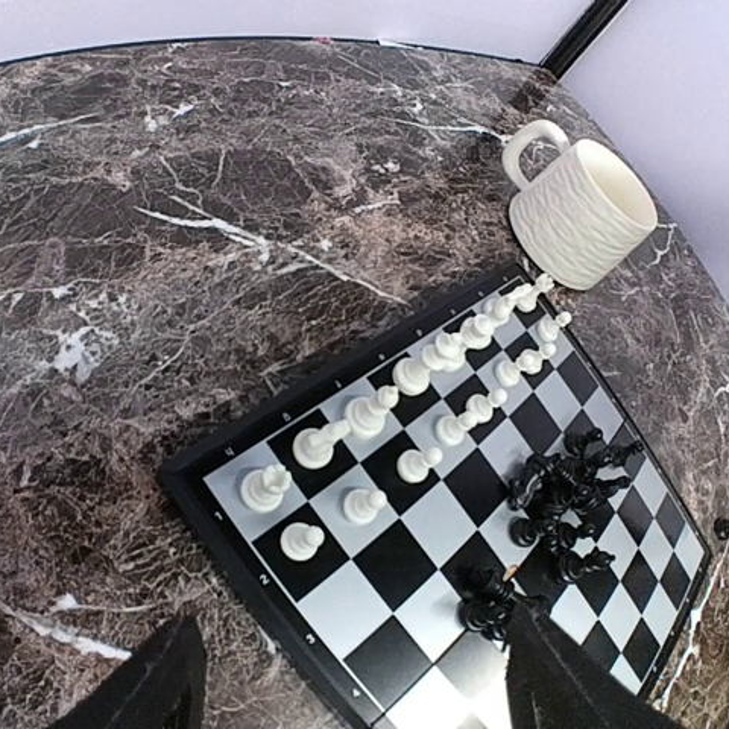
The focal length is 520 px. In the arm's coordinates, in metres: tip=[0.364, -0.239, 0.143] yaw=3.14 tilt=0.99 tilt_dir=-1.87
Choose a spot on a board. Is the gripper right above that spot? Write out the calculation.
Board: at (362, 618)
Spot straight below the gripper: (228, 633)
Offset right in the image ≈ 0.054 m
Offset up in the image ≈ 0.008 m
Image right, in the arm's axes = (cos(yaw), sin(yaw)) = (cos(3.14), sin(3.14)) = (-1.000, 0.002)
Image up, in the arm's axes = (-sin(yaw), cos(yaw)) = (-0.002, -1.000)
Move = offset right × image right + offset up × image up = 0.054 × (-1.000, 0.002) + 0.008 × (-0.002, -1.000) = (-0.054, -0.008) m
Target = tip + move = (0.364, -0.239) + (-0.054, -0.008) = (0.310, -0.247) m
Distance to move = √((-0.054)² + (-0.008)²) = 0.055 m
Lined up (within 0.02 m)? 0.055 ≥ 0.02, so no
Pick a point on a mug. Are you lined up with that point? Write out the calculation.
Mug: at (585, 213)
Spot straight below the gripper: (228, 633)
Offset right in the image ≈ 0.213 m
Offset up in the image ≈ 0.260 m
Image right, in the arm's axes = (cos(yaw), sin(yaw)) = (cos(3.14), sin(3.14)) = (-1.000, 0.002)
Image up, in the arm's axes = (-sin(yaw), cos(yaw)) = (-0.002, -1.000)
Move = offset right × image right + offset up × image up = 0.213 × (-1.000, 0.002) + 0.260 × (-0.002, -1.000) = (-0.214, -0.260) m
Target = tip + move = (0.364, -0.239) + (-0.214, -0.260) = (0.150, -0.499) m
Distance to move = √((-0.214)² + (-0.260)²) = 0.337 m
Lined up (within 0.02 m)? 0.337 ≥ 0.02, so no
